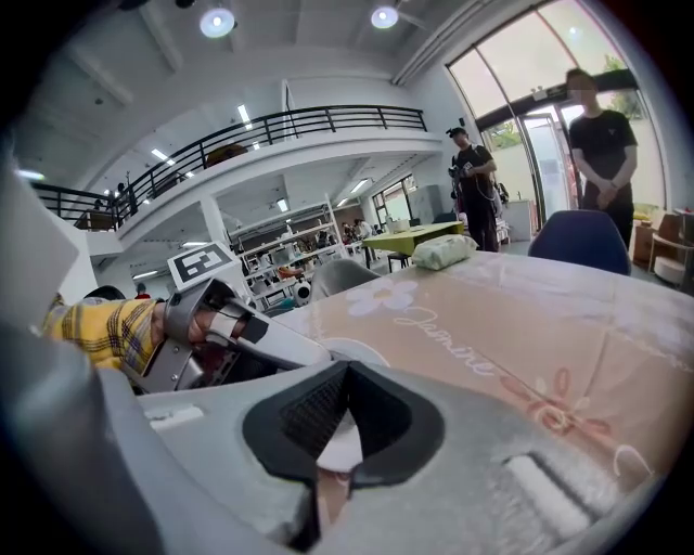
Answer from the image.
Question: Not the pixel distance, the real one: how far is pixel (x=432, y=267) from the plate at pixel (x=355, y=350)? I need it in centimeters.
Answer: Straight line: 29.2 centimeters.

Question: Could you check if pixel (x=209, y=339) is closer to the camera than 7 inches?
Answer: yes

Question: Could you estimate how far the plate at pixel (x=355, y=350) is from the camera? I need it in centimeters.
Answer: 19.9 centimeters, roughly.

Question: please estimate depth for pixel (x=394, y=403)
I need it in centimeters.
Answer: Its depth is about 6.3 centimeters.

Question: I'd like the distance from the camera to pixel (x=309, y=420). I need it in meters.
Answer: The depth is 0.064 meters.

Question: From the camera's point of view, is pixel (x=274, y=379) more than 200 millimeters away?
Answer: no

